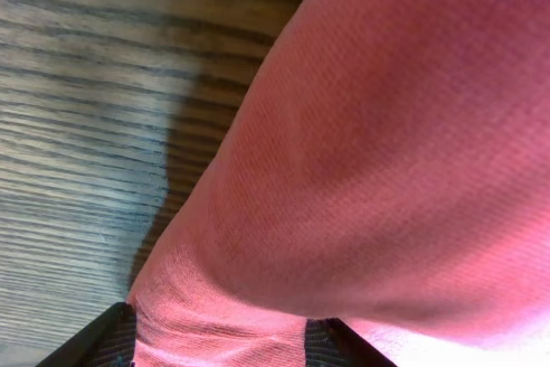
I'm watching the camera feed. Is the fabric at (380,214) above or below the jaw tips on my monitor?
Above

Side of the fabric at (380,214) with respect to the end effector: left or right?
Right

